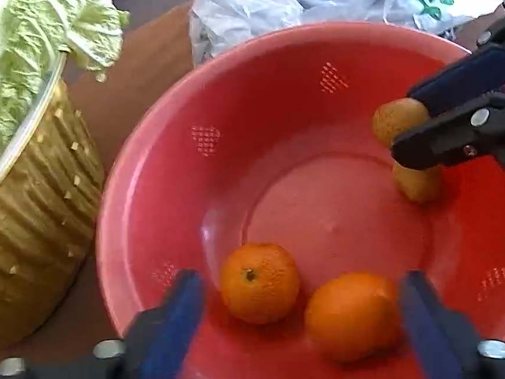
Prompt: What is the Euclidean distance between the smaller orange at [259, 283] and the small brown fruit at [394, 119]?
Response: 8.9 cm

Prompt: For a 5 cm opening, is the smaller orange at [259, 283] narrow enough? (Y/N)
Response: Y

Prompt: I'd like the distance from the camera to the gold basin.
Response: 14.1 cm

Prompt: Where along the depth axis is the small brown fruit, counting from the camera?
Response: 14.8 cm

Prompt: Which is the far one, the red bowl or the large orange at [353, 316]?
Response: the red bowl

